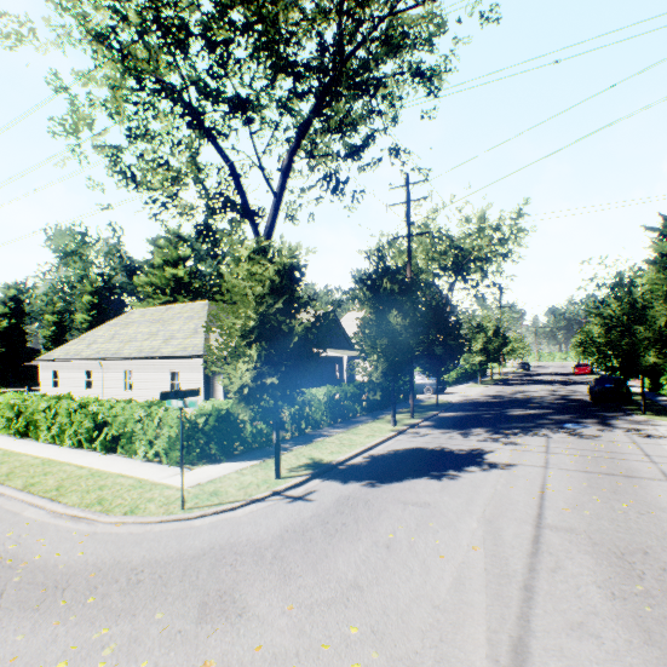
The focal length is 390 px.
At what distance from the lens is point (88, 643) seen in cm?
429

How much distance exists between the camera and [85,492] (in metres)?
9.22

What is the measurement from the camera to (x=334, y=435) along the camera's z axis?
15.1 m

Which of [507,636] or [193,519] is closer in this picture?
[507,636]

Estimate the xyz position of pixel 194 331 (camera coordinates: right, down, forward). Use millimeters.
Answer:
(-9681, -67, 27422)

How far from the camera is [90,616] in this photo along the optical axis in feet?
15.6

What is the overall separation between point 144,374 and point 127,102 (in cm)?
1649

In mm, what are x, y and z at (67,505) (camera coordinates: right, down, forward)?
(-5762, 3755, 8388)

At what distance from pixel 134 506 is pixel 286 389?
411 centimetres

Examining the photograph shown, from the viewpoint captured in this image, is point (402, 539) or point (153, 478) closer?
point (402, 539)

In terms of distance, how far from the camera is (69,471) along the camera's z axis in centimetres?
1102

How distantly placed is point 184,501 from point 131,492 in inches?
81.5

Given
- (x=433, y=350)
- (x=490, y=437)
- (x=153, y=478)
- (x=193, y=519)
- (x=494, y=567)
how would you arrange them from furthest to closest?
(x=433, y=350)
(x=490, y=437)
(x=153, y=478)
(x=193, y=519)
(x=494, y=567)

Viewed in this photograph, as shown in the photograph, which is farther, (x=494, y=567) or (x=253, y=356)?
(x=253, y=356)

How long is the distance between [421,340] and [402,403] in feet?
32.8

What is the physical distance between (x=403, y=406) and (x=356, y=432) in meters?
8.58

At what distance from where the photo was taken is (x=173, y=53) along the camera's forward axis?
1626cm

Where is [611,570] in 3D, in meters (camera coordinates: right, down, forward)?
(4.08, 3.48, 5.36)

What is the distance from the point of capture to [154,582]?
5.45 meters

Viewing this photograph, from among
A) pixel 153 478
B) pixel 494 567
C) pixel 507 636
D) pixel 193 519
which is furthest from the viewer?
pixel 153 478

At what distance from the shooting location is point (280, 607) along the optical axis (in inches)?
189

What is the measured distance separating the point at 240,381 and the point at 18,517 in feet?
17.2

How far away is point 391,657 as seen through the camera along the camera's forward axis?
12.8 feet
